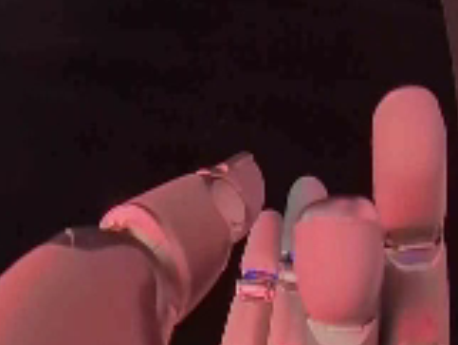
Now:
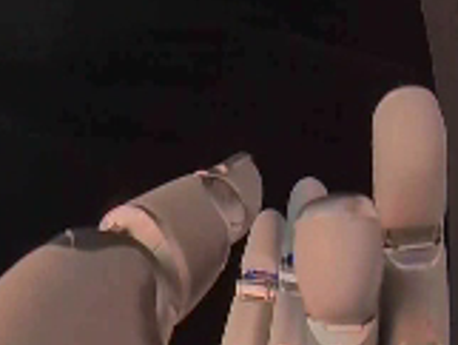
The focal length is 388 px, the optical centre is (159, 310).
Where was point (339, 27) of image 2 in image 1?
out of view
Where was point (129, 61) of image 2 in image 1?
[134, 11]
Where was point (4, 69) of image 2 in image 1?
[8, 30]
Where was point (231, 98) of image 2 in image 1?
[239, 41]
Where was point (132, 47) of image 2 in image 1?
out of view
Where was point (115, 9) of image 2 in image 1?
out of view
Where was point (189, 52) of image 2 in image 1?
out of view
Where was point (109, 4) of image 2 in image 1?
out of view
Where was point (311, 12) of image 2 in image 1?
out of view
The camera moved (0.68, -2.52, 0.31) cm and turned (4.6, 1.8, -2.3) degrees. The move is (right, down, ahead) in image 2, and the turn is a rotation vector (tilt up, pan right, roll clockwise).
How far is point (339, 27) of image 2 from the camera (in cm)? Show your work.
In image 1: out of view, so can't triangulate
Depth ≈ 72.0 cm
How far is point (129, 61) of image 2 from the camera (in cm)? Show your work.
In image 1: (134, 11)
Lens distortion: too large to triangulate
Depth ≈ 81.0 cm
